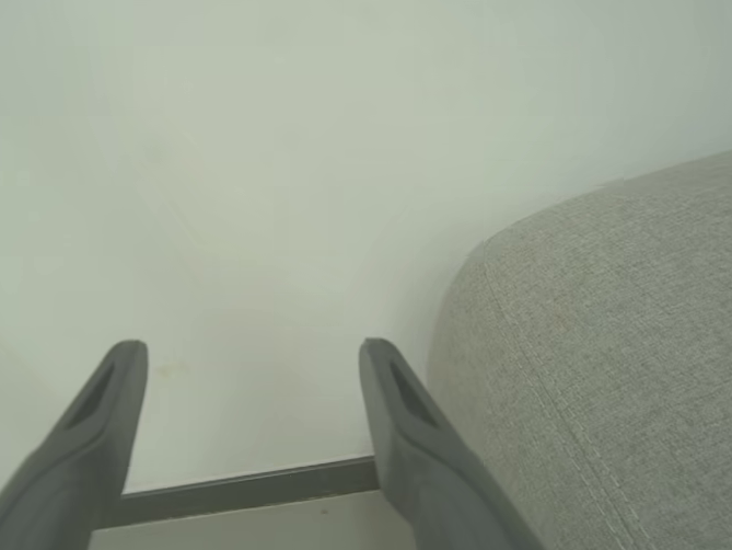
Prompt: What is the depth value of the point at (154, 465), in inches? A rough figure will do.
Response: approx. 21 inches

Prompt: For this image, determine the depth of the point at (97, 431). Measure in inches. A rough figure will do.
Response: approx. 3 inches

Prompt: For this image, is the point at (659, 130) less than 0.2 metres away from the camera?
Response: no

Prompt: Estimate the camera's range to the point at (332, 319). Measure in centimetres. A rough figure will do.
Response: approx. 47 centimetres

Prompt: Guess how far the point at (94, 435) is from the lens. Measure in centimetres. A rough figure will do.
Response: approx. 7 centimetres

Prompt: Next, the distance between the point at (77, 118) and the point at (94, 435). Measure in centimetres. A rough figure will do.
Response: approx. 36 centimetres

